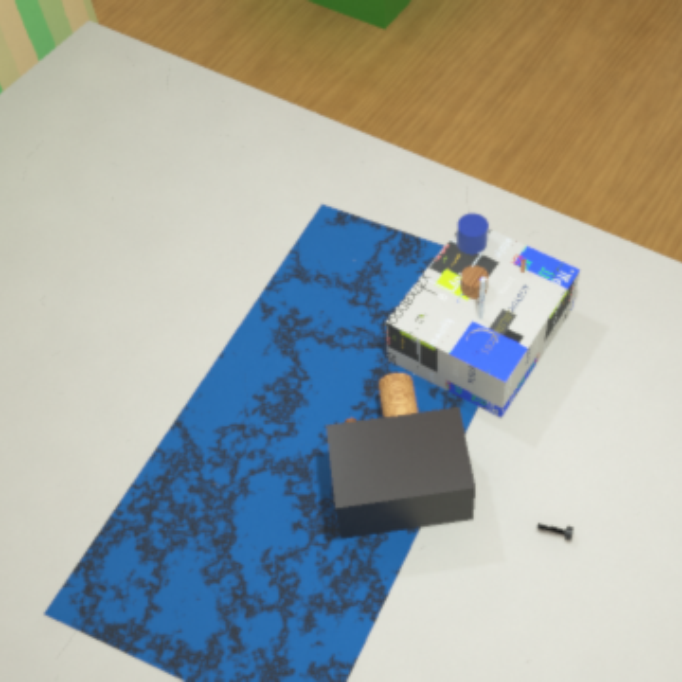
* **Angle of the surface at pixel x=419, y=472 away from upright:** 90 deg
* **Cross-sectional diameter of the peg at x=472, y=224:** 3 centimetres
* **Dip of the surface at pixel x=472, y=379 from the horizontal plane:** 90 deg
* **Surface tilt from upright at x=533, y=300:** 90 deg
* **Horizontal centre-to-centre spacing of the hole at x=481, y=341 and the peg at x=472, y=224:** 11 centimetres
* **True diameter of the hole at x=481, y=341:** 3 centimetres
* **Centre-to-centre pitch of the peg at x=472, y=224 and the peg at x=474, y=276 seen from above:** 5 centimetres
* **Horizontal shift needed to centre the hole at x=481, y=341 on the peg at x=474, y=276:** 6 centimetres
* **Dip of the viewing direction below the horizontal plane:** 55 deg
